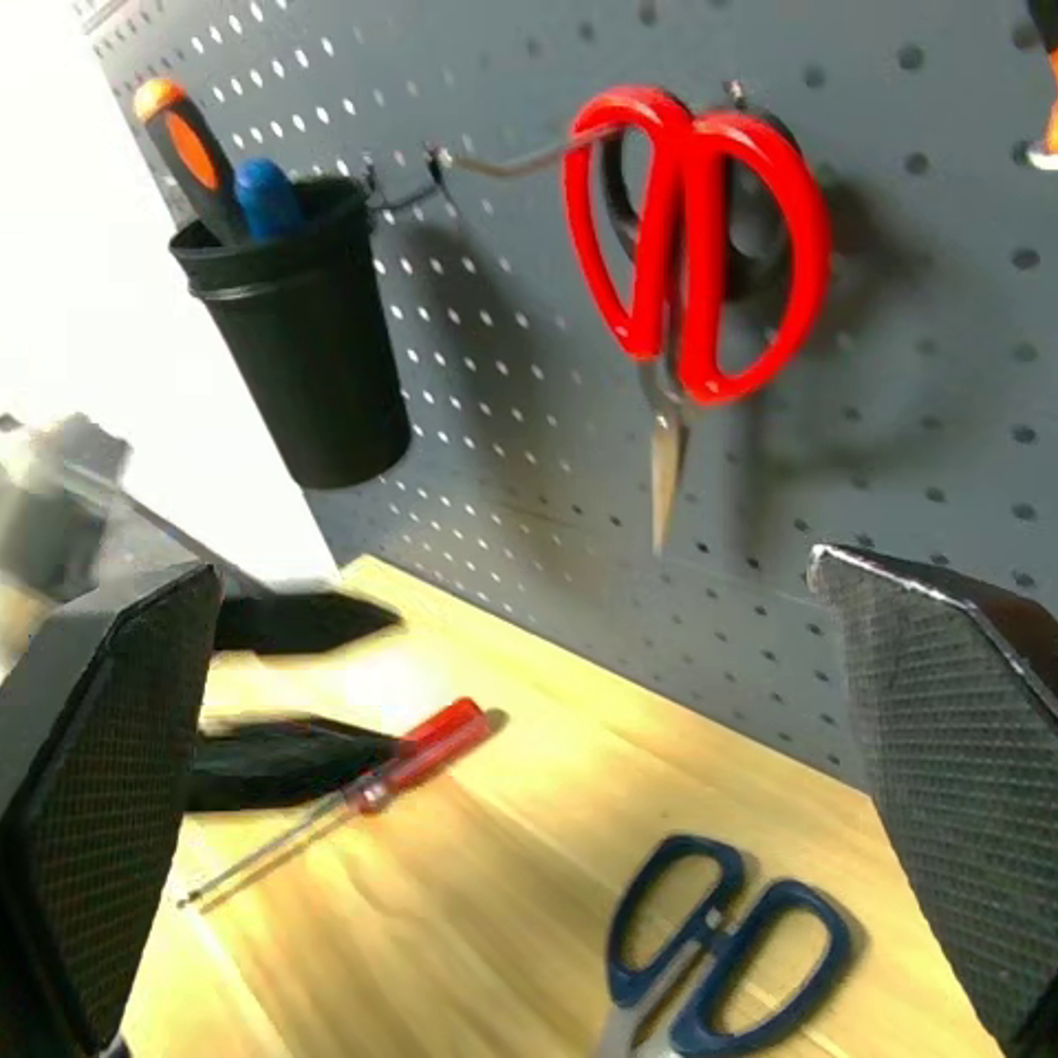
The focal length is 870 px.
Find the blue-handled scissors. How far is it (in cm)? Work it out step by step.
Location: (635, 990)
Opposite edges: (609, 942), (844, 967)
Size in the image = √((844 − 609)² + (967 − 942)²) = 236 px
True size ≈ 8.6 cm
Depth = focal length × true size ÷ size in the image = 870 × 8.6 ÷ 236 = 31.7 cm
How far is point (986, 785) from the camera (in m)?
0.07
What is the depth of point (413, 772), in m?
0.46
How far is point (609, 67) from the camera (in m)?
0.27
